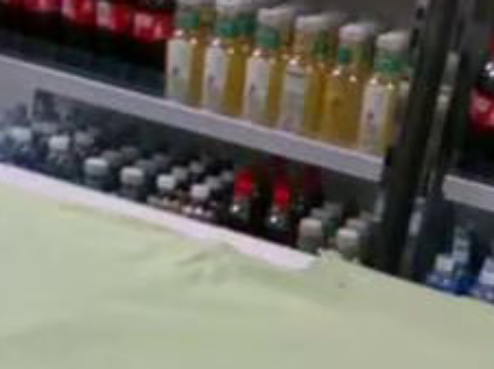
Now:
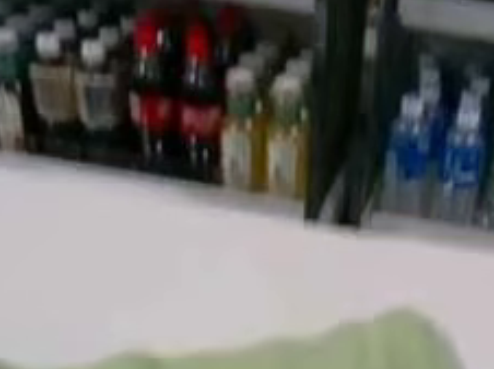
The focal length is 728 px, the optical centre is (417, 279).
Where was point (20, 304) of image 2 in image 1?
[221, 281]
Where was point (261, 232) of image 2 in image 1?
[350, 274]
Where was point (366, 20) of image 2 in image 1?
[415, 198]
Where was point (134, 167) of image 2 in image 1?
hidden
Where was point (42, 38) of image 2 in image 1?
[162, 177]
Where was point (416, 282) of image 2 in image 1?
[439, 310]
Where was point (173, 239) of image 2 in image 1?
[300, 269]
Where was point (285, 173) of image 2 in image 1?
hidden
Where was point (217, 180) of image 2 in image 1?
hidden
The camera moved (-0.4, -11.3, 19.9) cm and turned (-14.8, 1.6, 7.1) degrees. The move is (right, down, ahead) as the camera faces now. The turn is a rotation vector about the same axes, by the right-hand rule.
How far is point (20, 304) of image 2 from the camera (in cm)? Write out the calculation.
Same point in image 1: (221, 281)
Lens distortion: small
With the camera's turn undone = (221, 281) rotated by (14.8, -1.6, -7.1) degrees = (183, 115)
Shift in y = 115 - 304 = -189 px
Pixels from centre = 115 - 279 = -164 px
Depth = (focal length · move down - pixels from centre · move ahead) / shift = (728 · (-11.3) - (-164) · 19.9) / (-189) = (-8226.4 - (-3263.6)) / (-189) = -4962.8 / (-189) = 26.3 cm
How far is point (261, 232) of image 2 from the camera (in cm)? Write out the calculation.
Same point in image 1: (350, 274)
Lens distortion: small
With the camera's turn undone = (350, 274) rotated by (14.8, -1.6, -7.1) degrees = (315, 92)
Shift in y = 92 - 232 = -140 px
Pixels from centre = 92 - 279 = -187 px
Depth = (focal length · move down - pixels from centre · move ahead) / shift = (728 · (-11.3) - (-187) · 19.9) / (-140) = (-8226.4 - (-3721.3)) / (-140) = -4505.1 / (-140) = 32.2 cm
